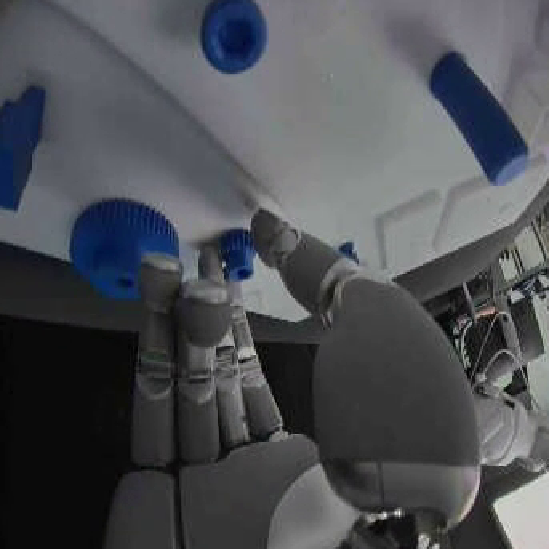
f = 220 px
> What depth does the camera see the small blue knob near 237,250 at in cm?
Around 12.3 cm.
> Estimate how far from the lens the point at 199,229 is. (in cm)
Around 12.1 cm.
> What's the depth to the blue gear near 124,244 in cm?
Around 8.8 cm.
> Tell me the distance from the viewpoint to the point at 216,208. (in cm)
Around 11.2 cm.
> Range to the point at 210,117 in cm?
Around 7.1 cm.
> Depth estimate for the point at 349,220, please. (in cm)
Around 14.7 cm.
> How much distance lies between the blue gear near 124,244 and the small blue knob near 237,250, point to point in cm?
Around 6.0 cm.
